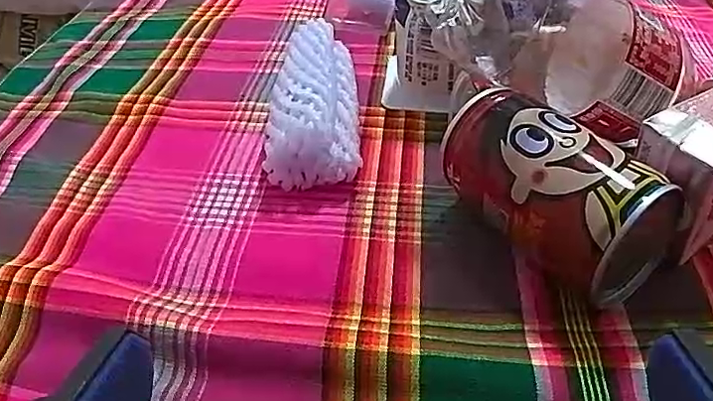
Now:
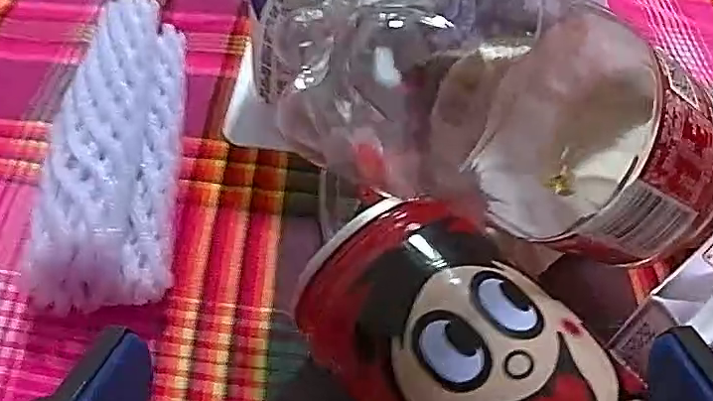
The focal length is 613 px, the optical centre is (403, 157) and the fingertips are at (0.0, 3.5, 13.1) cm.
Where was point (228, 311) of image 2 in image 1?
[395, 187]
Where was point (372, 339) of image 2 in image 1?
[488, 150]
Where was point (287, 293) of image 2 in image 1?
[432, 177]
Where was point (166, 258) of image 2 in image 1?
[357, 152]
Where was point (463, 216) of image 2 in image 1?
[534, 99]
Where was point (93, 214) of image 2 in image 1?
[317, 118]
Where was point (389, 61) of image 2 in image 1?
[488, 16]
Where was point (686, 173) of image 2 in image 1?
[658, 64]
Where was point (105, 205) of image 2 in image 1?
[323, 115]
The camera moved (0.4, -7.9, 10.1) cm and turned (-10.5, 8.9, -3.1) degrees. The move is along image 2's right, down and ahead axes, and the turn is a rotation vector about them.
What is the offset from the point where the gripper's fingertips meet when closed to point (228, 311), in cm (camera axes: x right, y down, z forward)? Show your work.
Match in image 1: (395, 187)
Lens distortion: small
Corrected for the turn = (395, 187) rotated by (10.5, -8.9, 3.1) degrees = (300, 70)
Parallax in y = 70 − 311 = -241 px
Pixels from centre = 70 − 157 = -87 px
Depth = (focal length × move down − pixels from centre × move ahead) / parallax = (613 × (-7.9) − (-87) × 10.1) / (-241) = (-4842.7 − (-878.7)) / (-241) = -3964 / (-241) = 16.4 cm
Right of the camera ≈ -4.9 cm
Down from the camera ≈ 4.3 cm
From the fingertips = (right, down, depth) − fingertips = (-4.9, 4.3, 16.4) − (0.0, 3.5, 13.1) = (-4.9, 0.8, 3.3) cm
Would closing now pinch that exact spot? no
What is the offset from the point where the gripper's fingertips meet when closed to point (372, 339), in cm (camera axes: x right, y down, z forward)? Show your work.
Match in image 1: (488, 150)
Lens distortion: small
Corrected for the turn = (488, 150) rotated by (10.5, -8.9, 3.1) degrees = (396, 39)
Parallax in y = 39 − 339 = -300 px
Pixels from centre = 39 − 157 = -118 px
Depth = (focal length × move down − pixels from centre × move ahead) / parallax = (613 × (-7.9) − (-118) × 10.1) / (-300) = (-4842.7 − (-1191.8)) / (-300) = -3650.9 / (-300) = 12.2 cm
Right of the camera = (x − centre x) × depth / focal length = (372 − 403) × 12.2 / 613 = -0.6 cm
Down from the camera = (y − centre y) × depth / focal length = (339 − 157) × 12.2 / 613 = 3.6 cm
From the fingertips = (right, down, depth) − fingertips = (-0.6, 3.6, 12.2) − (0.0, 3.5, 13.1) = (-0.6, 0.1, -0.9) cm
Would closing now pinch that exact spot? yes
